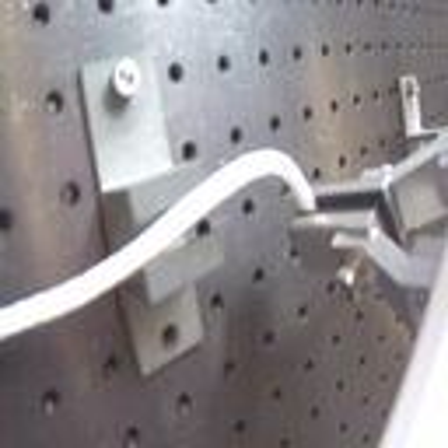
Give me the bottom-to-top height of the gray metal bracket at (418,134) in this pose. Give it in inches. roughly 0.7 in
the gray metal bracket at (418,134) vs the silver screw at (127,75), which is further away the gray metal bracket
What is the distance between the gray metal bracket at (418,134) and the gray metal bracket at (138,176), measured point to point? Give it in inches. roughly 8.6 in
